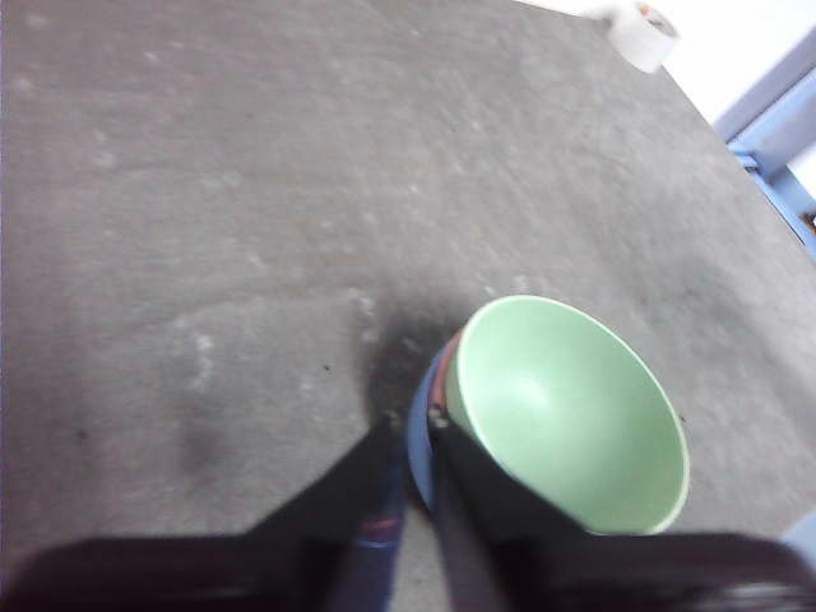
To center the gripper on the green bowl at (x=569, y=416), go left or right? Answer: right
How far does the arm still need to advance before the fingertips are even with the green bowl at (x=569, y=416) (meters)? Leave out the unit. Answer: 0.238
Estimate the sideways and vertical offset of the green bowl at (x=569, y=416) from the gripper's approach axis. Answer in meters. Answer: 0.106 to the right / 0.141 down
